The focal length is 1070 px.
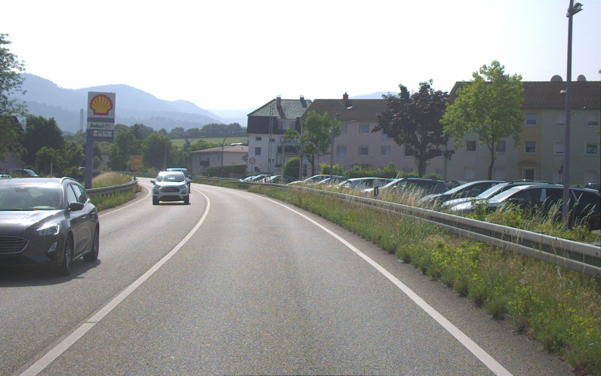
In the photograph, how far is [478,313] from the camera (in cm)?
1187

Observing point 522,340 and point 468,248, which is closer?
point 522,340

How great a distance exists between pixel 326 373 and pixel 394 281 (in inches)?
285

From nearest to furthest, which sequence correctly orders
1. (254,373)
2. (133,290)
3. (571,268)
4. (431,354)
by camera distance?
(254,373) → (431,354) → (571,268) → (133,290)

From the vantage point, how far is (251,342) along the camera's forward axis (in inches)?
389

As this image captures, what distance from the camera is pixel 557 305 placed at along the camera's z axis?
394 inches

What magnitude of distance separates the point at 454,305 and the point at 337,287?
95.8 inches

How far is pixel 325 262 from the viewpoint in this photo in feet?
61.9

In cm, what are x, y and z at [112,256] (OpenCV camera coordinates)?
(-341, 132, 1961)

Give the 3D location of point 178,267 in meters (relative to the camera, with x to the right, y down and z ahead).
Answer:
(-1.99, 1.37, 17.78)

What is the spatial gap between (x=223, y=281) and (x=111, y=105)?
61.4 metres

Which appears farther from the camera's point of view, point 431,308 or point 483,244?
point 483,244

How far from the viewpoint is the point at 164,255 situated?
66.2 feet

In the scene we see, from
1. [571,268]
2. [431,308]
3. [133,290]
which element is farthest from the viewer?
[133,290]

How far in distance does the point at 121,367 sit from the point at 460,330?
3.69m

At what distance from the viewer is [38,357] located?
356 inches

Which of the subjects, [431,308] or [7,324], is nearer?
[7,324]

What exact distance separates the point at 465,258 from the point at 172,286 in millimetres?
4070

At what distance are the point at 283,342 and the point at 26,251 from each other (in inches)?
290

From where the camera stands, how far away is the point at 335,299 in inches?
526

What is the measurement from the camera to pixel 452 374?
841 cm

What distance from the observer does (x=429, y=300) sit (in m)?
13.2

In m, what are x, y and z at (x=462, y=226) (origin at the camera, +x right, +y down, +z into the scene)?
(2.81, 0.71, 18.34)
